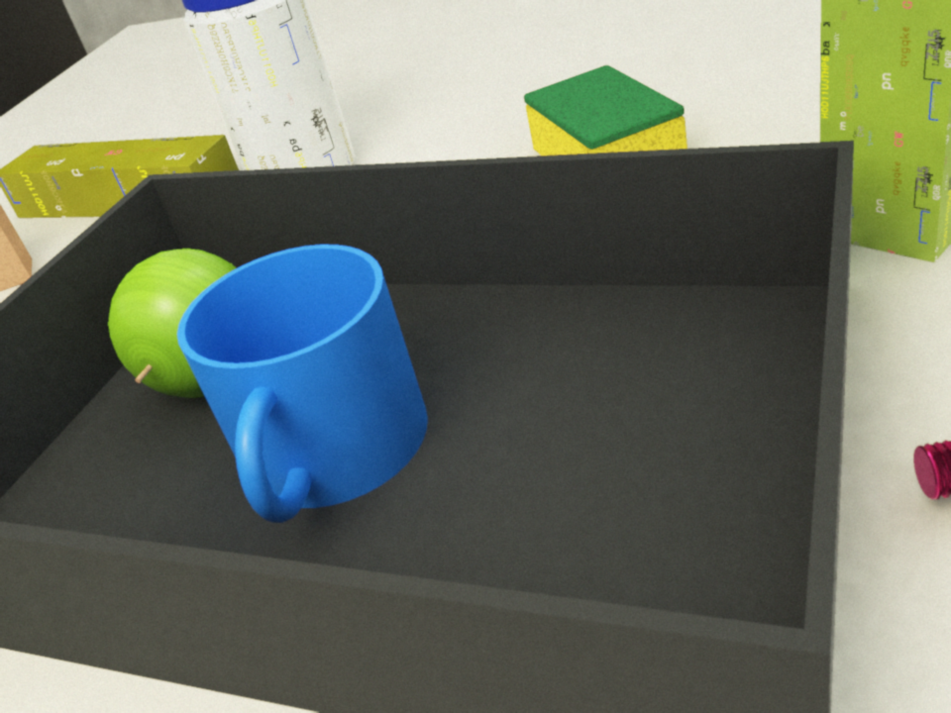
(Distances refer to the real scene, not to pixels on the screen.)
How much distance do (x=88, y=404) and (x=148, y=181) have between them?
13.2 cm

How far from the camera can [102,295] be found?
50.6 cm

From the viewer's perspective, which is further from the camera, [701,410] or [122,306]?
[122,306]

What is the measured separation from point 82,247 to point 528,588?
0.306m

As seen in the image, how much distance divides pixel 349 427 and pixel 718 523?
0.148 metres

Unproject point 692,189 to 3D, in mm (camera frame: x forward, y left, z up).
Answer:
(435, -101, 77)

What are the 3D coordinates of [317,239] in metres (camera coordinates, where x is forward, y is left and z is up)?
(0.527, 0.089, 0.066)

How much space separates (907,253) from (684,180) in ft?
0.387

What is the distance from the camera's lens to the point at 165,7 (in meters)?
2.857

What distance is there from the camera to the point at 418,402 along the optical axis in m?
0.415

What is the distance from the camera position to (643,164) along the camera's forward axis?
1.426 feet

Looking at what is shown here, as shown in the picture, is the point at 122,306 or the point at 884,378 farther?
the point at 122,306

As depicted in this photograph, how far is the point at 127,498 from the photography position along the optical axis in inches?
16.89

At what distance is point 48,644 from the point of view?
0.358m

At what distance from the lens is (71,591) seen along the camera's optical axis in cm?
32.2

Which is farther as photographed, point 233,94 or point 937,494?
point 233,94

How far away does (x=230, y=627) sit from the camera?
0.989 feet
